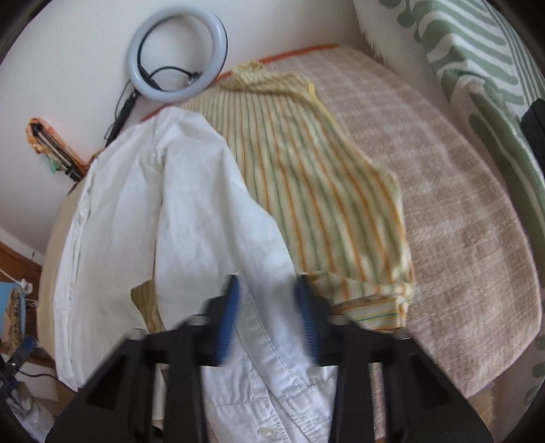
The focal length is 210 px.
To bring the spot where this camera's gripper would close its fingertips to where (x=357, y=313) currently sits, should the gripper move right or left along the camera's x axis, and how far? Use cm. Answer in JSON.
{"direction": "right", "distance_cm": 4.5}

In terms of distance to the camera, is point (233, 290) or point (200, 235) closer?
point (233, 290)

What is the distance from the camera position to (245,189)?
0.161 metres

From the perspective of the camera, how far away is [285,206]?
0.160 metres

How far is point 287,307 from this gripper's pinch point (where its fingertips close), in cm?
2.1

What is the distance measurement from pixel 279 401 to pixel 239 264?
0.094 meters

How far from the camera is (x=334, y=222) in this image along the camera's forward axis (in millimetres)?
138

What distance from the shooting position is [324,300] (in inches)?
3.55

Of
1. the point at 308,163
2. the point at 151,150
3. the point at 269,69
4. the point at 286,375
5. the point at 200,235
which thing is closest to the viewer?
the point at 286,375

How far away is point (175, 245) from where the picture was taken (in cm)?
15.0

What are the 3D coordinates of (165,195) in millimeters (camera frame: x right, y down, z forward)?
(-98, -28, 178)

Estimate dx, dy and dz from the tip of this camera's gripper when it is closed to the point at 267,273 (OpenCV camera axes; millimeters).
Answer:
(-2, -8, -7)

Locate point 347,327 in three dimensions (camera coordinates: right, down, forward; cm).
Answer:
(3.0, 3.9, 6.9)

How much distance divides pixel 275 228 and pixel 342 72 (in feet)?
0.926

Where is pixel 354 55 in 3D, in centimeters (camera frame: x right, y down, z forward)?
(15.7, -31.3, 26.6)

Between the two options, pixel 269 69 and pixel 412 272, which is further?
pixel 269 69

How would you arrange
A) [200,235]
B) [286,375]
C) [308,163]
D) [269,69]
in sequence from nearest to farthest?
[286,375]
[200,235]
[308,163]
[269,69]

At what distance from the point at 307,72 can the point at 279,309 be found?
346mm

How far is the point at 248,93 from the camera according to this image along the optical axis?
275 millimetres

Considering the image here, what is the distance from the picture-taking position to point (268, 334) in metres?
0.110

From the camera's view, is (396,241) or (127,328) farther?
(127,328)

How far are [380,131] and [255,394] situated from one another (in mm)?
245

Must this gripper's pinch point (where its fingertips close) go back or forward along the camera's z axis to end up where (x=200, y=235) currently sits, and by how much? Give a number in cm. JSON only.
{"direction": "forward", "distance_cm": 2.3}

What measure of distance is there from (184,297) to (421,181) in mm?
208

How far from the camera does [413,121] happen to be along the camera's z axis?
0.165 metres

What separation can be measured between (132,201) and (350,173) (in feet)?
0.821

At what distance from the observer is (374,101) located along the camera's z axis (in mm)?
196
